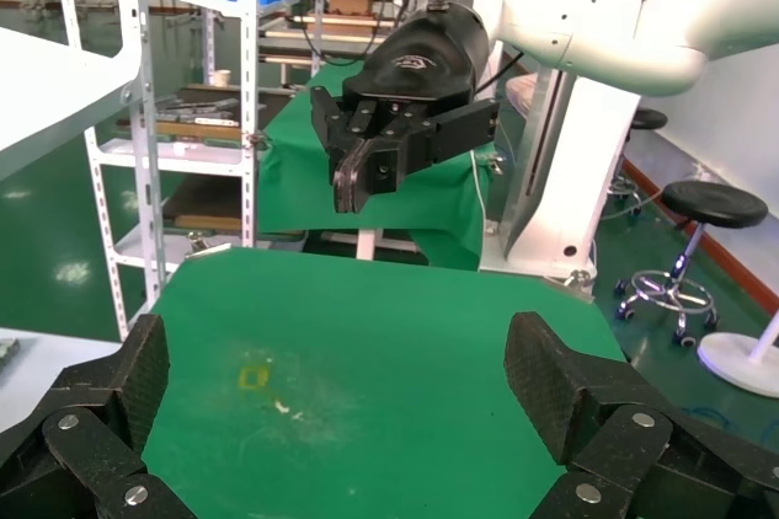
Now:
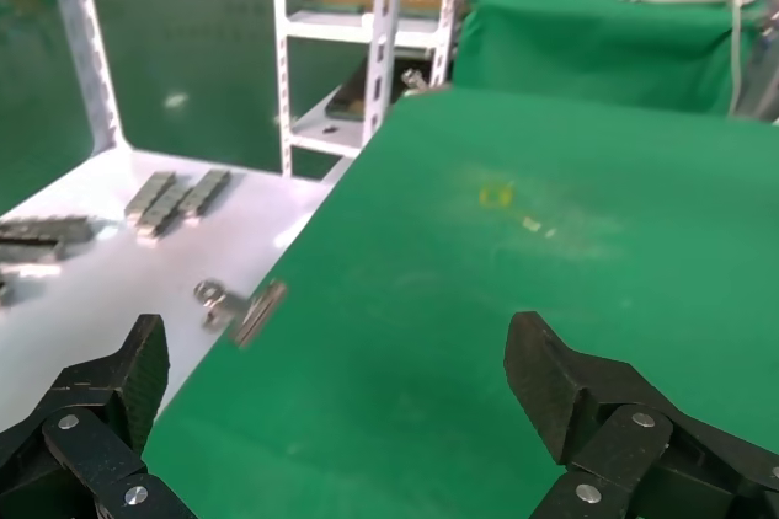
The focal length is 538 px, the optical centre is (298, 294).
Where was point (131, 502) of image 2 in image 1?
on the gripper
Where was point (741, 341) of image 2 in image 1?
[440, 516]
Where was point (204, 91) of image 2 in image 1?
[34, 197]
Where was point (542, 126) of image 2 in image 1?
[306, 287]
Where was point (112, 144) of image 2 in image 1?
out of view
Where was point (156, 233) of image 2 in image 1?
out of view
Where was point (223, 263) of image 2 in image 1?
hidden
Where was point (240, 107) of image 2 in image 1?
[73, 213]
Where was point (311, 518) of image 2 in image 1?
out of view
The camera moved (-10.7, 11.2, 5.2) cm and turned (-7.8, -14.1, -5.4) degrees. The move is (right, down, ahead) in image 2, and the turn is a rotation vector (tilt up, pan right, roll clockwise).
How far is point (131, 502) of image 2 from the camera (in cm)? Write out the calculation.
In image 1: it moves with the camera, so can't triangulate
Depth ≈ 8.5 cm
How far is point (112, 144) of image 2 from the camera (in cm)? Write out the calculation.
In image 1: out of view, so can't triangulate
Depth ≈ 90.9 cm
